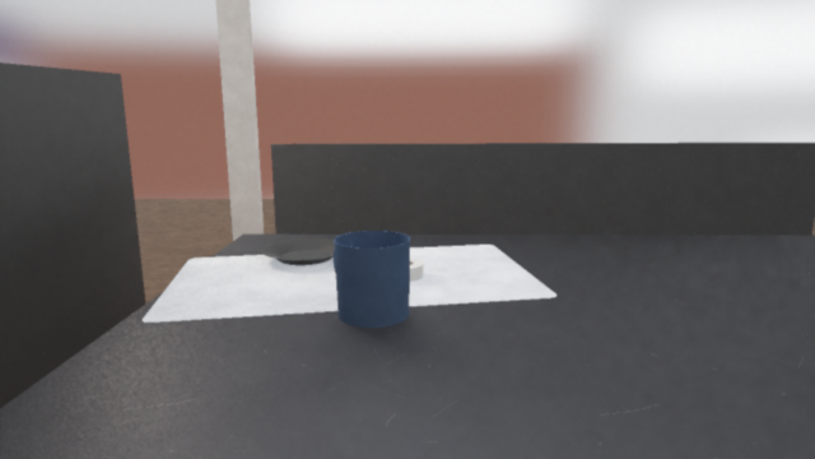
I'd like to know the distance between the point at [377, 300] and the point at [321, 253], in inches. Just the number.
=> 13
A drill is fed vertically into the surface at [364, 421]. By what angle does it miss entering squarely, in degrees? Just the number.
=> 0
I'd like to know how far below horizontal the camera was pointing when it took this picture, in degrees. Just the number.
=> 12
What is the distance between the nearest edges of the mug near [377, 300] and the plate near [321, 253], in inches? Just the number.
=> 5
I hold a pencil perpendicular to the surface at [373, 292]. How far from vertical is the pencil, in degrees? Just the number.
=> 89
